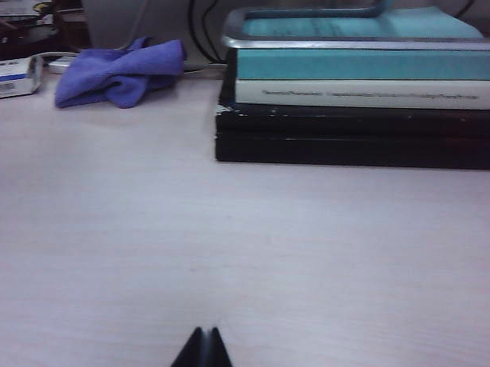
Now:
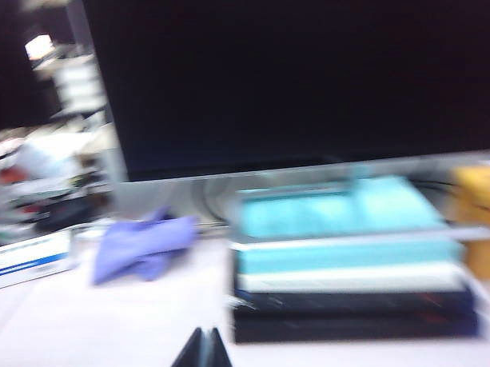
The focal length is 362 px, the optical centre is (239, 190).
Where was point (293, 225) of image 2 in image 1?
[303, 31]
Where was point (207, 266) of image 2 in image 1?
[193, 100]
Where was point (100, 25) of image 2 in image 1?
out of view
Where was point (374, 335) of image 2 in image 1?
[385, 158]
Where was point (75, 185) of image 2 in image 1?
[40, 12]
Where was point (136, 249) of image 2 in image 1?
[108, 69]
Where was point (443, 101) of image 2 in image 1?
out of view
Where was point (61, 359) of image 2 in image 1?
[12, 165]
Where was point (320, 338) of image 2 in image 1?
[322, 159]
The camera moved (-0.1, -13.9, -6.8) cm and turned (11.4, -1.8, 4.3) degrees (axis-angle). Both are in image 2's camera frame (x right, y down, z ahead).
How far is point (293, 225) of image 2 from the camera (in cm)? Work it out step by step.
In image 1: (303, 31)
Lens distortion: small
Without the rotation = (303, 31) rotated by (-11.4, 1.8, -4.3) degrees = (301, 106)
Shift in y = 106 - 225 = -119 px
Pixels from centre = 106 - 190 = -84 px
Depth = (focal length × move down - pixels from centre × move ahead) / shift = (362 × (-13.9) - (-84) × (-6.8)) / (-119) = (-5031.8 - 571.2) / (-119) = -5603 / (-119) = 47.1 cm
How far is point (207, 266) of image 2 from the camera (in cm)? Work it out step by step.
In image 1: (193, 100)
Lens distortion: small
Without the rotation = (193, 100) rotated by (-11.4, 1.8, -4.3) degrees = (202, 177)
Shift in y = 177 - 266 = -89 px
Pixels from centre = 177 - 190 = -13 px
Depth = (focal length × move down - pixels from centre × move ahead) / shift = (362 × (-13.9) - (-13) × (-6.8)) / (-89) = (-5031.8 - 88.4) / (-89) = -5120.2 / (-89) = 57.5 cm
